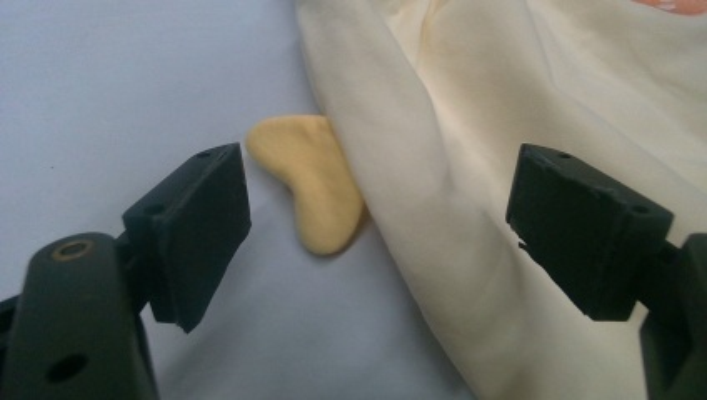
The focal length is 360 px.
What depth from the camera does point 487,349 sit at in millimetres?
97

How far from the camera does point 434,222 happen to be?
0.104 metres

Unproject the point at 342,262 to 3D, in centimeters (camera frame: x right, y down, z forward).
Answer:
(-0.3, 2.0, 11.4)

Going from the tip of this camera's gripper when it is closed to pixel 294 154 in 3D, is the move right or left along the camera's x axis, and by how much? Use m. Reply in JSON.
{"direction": "left", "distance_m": 0.024}

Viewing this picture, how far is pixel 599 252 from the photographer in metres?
0.074

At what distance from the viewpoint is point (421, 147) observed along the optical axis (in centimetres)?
10.9

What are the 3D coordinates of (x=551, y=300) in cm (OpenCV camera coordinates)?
(5.7, 2.9, 10.4)

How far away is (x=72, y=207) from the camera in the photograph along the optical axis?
0.111 meters

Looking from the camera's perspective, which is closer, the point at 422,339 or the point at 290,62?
the point at 422,339

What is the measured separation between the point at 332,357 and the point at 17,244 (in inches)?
3.86

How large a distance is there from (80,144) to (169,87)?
1.35 inches

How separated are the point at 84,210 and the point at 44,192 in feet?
0.046

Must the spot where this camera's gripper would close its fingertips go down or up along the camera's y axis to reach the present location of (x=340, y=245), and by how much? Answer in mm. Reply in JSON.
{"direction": "down", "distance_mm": 19}

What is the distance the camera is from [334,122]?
117 mm

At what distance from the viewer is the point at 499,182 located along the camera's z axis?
0.399 ft

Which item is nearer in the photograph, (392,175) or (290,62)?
(392,175)

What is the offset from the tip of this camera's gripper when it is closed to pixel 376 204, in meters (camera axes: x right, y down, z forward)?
(0.002, 0.006, 0.000)

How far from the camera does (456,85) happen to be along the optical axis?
130 mm

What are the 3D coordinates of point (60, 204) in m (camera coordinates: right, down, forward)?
(-0.090, 0.001, 0.111)

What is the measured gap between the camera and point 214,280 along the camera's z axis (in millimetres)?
84

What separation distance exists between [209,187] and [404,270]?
0.057 m

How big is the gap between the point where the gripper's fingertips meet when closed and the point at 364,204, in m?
0.008

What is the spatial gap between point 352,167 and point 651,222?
0.239 feet
